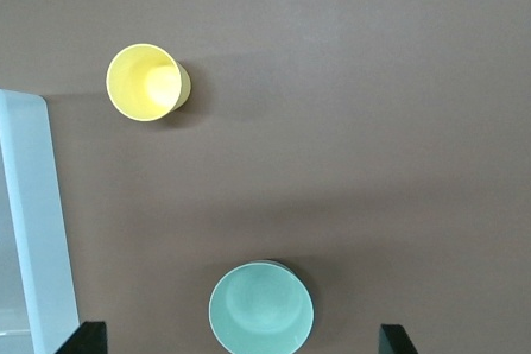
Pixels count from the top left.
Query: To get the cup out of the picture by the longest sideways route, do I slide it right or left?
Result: Right
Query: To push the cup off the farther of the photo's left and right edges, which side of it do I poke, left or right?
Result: Left
